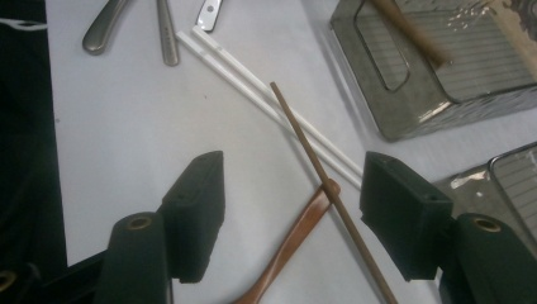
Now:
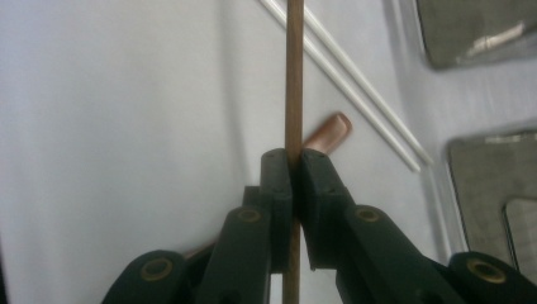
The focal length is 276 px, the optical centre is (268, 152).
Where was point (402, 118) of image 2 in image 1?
hidden
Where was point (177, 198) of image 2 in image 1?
[216, 259]
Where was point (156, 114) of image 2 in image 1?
hidden
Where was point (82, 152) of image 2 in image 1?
hidden
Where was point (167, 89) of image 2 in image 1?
hidden
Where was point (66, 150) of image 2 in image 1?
hidden
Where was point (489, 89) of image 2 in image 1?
[430, 151]
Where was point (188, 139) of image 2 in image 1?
hidden
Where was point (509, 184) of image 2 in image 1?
[459, 214]
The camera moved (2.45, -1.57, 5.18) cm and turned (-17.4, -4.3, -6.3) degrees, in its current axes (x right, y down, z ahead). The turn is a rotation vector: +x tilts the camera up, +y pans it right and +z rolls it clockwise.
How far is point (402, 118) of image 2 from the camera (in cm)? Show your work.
Same point in image 1: hidden, so can't triangulate
Estimated depth ≈ 17.7 cm
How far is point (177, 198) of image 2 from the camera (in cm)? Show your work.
Same point in image 1: (216, 259)
Lens distortion: small
Without the rotation = (216, 259) rotated by (17.4, 4.3, 6.3) degrees = (234, 165)
Disparity in x = 234 - 177 = 57 px
Pixels from centre = 234 - 268 = -34 px
Depth = (focal length · move right - pixels from centre · move ahead) / disparity = (276 · 2.45 - (-34) · 5.18) / 57 = (676.2 - (-176.12)) / 57 = 852.32 / 57 = 15.0 cm
